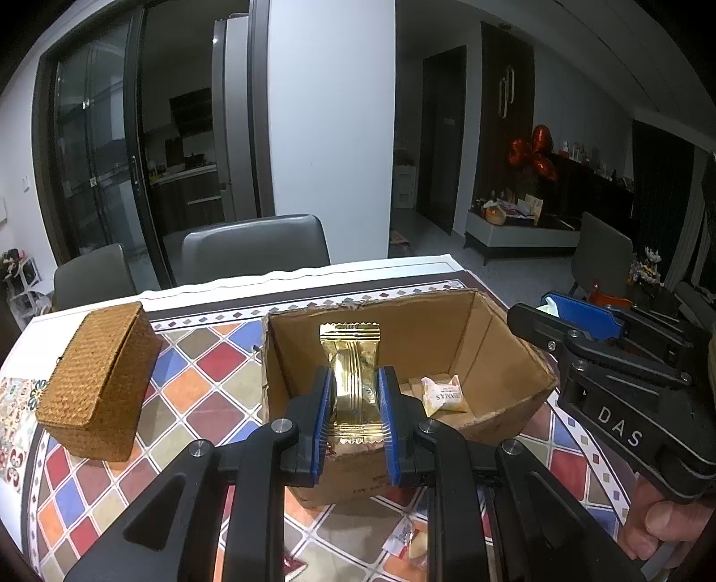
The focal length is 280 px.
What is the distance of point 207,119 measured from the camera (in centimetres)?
237.5

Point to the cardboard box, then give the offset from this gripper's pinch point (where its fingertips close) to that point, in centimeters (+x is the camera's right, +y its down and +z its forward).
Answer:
[506,430], offset (13.1, 7.4, 6.3)

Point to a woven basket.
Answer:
(96, 383)

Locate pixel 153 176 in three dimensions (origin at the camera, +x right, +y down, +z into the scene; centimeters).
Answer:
(-253.5, -161.7, 250.2)

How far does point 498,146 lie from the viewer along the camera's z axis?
1912 millimetres

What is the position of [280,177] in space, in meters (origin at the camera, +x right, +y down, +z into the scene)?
(-0.345, -0.591, 1.149)

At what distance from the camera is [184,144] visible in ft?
8.26

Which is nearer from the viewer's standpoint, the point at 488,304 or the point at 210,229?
the point at 488,304

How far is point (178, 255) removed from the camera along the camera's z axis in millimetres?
2290

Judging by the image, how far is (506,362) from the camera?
24.8 cm

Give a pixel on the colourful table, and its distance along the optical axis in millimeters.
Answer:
[210, 390], 344 millimeters

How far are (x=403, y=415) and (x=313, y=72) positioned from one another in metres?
1.34

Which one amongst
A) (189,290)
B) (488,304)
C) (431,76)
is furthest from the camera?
(431,76)

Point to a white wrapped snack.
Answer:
[441,394]

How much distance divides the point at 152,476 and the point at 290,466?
328 mm

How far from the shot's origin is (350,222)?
1.36 meters

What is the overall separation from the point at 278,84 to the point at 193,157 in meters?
2.56

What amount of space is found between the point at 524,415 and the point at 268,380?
21.0cm

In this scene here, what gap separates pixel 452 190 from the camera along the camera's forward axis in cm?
255.3

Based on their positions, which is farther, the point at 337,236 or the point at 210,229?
the point at 337,236

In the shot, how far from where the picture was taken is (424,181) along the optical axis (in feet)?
10.22

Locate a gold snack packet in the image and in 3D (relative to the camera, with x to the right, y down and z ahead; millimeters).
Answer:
(354, 381), at (0, 34, 118)
